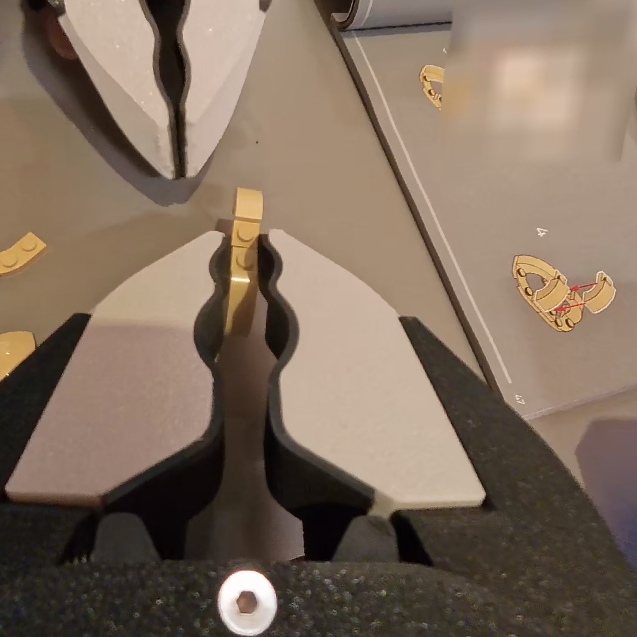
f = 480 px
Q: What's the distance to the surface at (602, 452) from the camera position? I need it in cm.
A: roughly 19.2cm
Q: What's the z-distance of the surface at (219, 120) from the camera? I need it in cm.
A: roughly 14.7cm
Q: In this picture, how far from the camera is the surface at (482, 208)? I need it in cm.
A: roughly 21.0cm
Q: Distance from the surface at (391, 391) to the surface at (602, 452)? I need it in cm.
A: roughly 14.1cm
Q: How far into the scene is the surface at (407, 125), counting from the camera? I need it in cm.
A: roughly 21.4cm
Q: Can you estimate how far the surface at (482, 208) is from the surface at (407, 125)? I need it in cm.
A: roughly 4.9cm
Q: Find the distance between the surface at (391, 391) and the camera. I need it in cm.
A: roughly 8.4cm
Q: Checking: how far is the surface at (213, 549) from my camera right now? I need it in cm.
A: roughly 14.4cm
